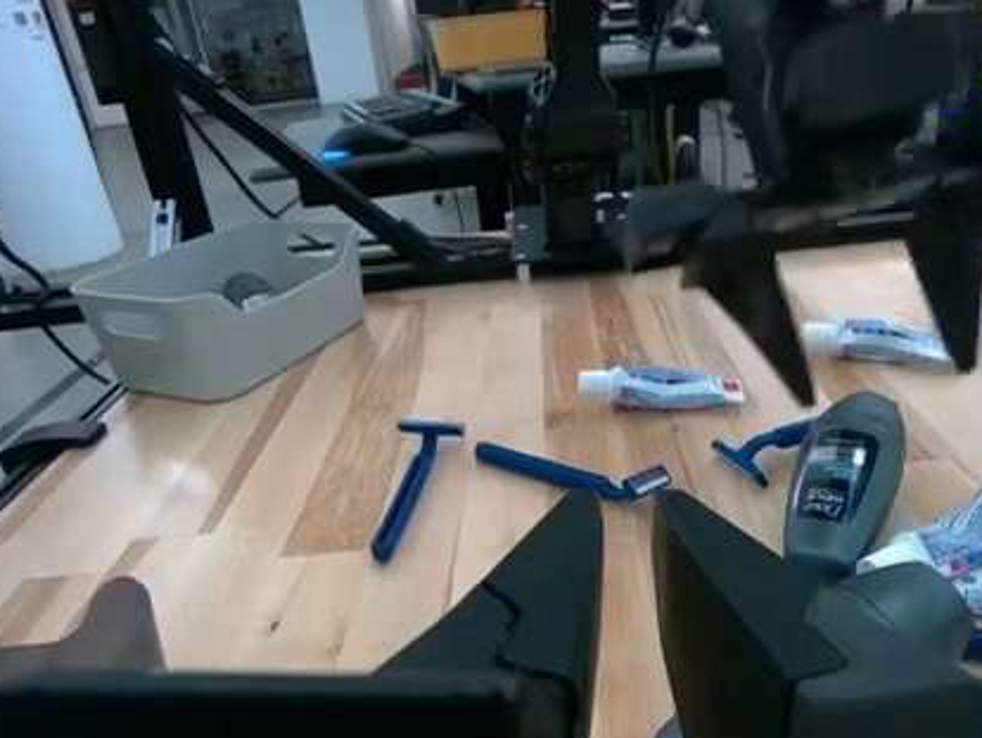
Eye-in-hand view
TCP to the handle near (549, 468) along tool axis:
28.2cm.
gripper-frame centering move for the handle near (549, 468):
Left: 1.4cm / down: 13.3cm.
